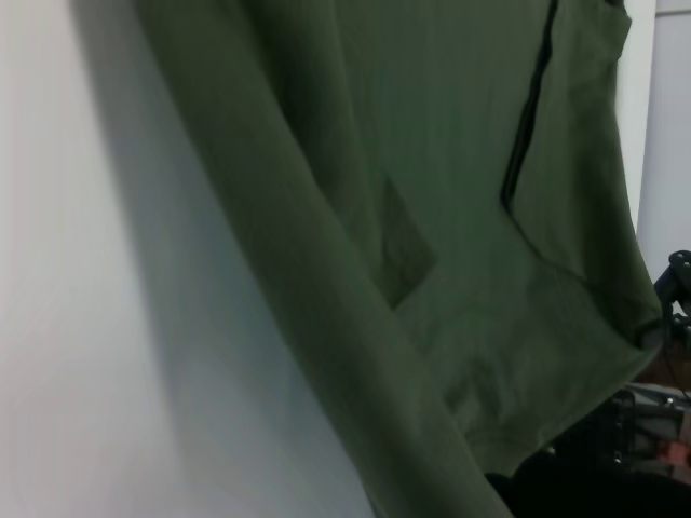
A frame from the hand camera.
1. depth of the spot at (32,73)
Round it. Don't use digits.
eighteen centimetres
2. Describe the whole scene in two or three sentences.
A dark green piece of cloth, possibly a garment, hangs or drapes across the middle of the view, with folds and a dark edge or opening. A plain pale surface fills the left side, with a soft shadow on it. Some dark, blurry objects are visible at the lower right.
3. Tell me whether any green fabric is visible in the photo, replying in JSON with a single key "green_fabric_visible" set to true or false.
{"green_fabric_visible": true}
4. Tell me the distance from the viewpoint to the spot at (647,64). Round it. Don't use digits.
seventy-eight centimetres
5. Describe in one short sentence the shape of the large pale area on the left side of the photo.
It looks flat and smooth, like a plain panel or wall.
